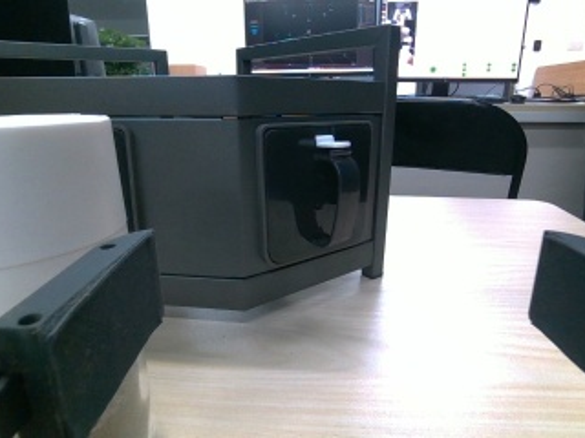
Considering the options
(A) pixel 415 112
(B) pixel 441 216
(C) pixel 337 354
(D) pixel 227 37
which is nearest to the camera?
(C) pixel 337 354

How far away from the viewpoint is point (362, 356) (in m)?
0.217

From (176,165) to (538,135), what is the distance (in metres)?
1.640

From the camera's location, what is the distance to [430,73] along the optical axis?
5.650 ft

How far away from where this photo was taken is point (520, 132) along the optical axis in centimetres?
82.0

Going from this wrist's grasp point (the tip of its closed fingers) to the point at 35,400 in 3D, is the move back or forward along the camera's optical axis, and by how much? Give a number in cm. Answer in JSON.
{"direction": "back", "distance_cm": 5.1}

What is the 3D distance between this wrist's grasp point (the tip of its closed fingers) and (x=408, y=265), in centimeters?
24.6

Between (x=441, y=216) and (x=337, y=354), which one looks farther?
(x=441, y=216)

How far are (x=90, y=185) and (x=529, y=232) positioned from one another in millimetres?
451

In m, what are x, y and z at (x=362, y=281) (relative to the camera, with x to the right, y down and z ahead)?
(0.055, 0.049, 0.307)

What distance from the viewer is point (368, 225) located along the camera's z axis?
291 mm

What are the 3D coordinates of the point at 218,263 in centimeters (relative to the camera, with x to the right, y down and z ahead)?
(-4.2, 2.5, 22.7)

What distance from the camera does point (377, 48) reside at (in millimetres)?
272

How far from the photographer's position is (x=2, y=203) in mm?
103

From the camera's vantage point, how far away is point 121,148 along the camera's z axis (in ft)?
0.722

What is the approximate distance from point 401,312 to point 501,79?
175.0 centimetres

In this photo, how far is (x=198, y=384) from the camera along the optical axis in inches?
7.78

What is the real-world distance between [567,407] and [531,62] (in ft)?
14.247

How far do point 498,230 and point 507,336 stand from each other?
0.231 metres

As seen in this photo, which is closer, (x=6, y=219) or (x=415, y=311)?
(x=6, y=219)

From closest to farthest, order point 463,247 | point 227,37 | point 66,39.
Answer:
point 463,247 → point 66,39 → point 227,37

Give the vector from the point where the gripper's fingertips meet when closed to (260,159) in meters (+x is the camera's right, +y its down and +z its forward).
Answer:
(-0.030, -0.040, 0.099)

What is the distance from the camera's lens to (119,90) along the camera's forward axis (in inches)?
8.28

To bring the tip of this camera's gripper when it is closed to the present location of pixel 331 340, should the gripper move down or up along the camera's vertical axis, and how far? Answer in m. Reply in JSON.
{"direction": "down", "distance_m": 0.063}

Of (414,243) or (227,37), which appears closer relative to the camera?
(414,243)

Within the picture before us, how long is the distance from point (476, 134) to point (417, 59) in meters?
0.999

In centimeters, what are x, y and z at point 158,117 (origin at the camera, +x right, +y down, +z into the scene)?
(-7.1, -5.4, 21.2)
